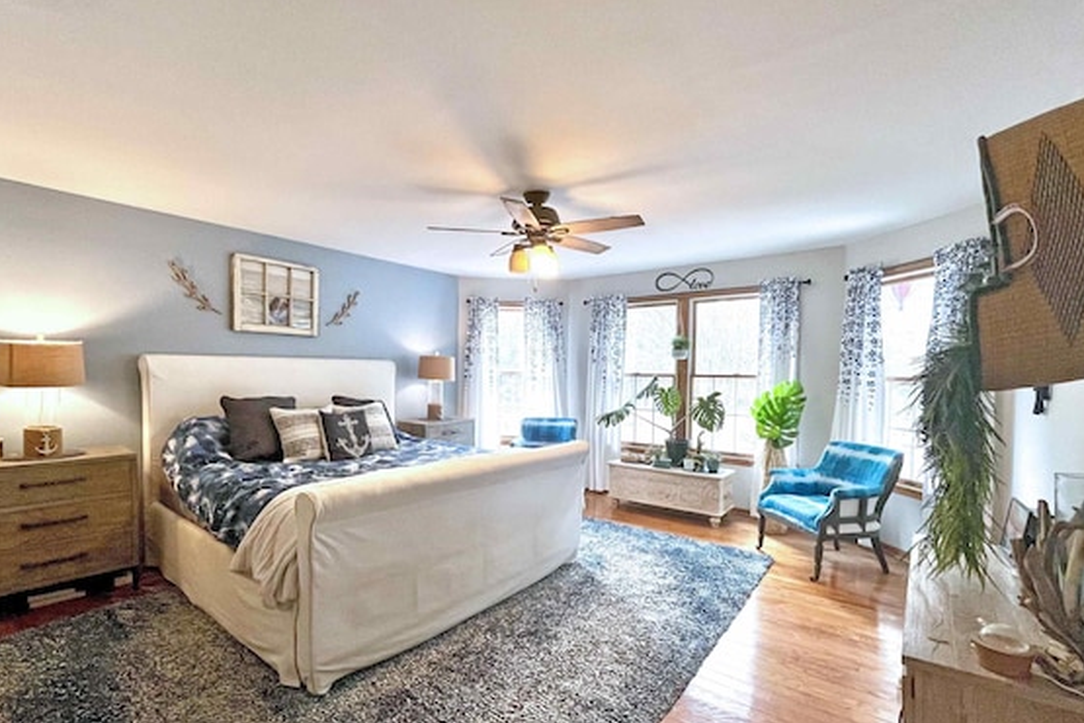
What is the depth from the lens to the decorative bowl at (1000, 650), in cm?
98.9
